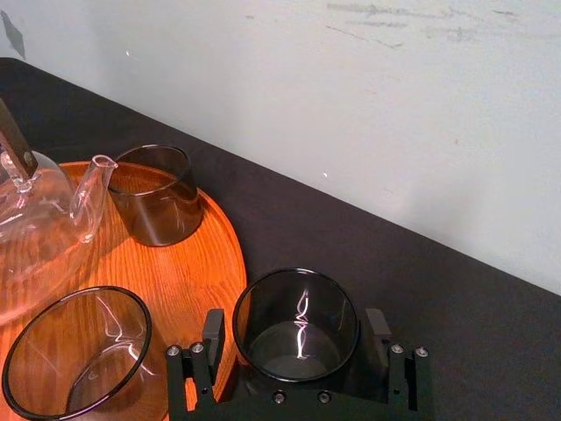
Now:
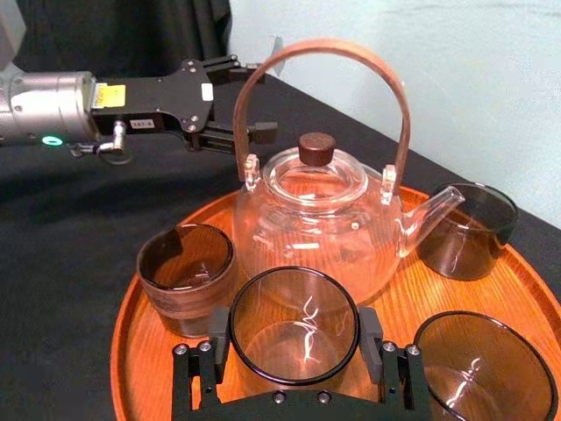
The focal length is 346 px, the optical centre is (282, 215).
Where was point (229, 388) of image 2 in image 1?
out of view
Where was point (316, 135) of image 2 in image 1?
out of view
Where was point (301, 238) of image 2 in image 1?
out of view
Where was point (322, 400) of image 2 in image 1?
on the gripper
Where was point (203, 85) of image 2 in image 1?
out of view
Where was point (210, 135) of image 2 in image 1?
out of view
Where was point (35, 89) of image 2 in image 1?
out of view
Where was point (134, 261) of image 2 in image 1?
out of view
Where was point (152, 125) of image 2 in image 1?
out of view
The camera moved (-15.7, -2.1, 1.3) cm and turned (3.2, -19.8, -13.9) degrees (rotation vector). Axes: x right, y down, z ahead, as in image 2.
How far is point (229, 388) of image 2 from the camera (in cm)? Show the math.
Same point in image 1: out of view, so can't triangulate
Depth: about 23.1 cm
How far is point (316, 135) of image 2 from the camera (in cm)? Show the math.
Same point in image 1: out of view, so can't triangulate
Depth: about 25.4 cm
